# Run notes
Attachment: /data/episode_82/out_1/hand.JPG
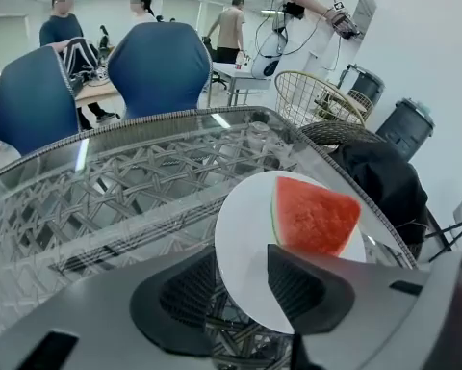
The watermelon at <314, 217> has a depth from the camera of 104 mm.
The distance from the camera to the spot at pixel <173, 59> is 486 mm.
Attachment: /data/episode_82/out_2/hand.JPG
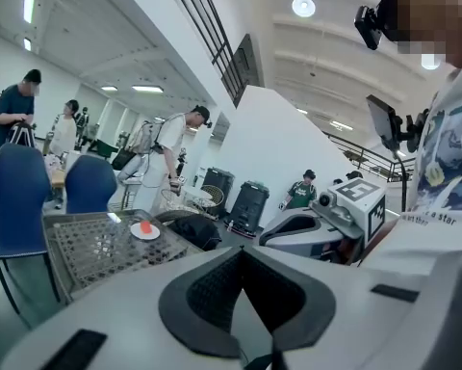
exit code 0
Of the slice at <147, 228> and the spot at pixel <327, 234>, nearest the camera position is the spot at pixel <327, 234>.
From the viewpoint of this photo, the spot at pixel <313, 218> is 194 mm away.
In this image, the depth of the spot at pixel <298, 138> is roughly 3399 mm.
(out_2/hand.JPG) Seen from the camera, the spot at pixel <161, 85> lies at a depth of 3173 mm.
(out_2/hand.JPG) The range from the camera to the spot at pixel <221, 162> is 3847 mm.
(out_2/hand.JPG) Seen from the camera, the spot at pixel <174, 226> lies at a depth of 1127 mm.
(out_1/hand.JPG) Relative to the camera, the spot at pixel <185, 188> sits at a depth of 158 mm.
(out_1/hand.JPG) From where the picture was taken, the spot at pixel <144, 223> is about 127 mm away.
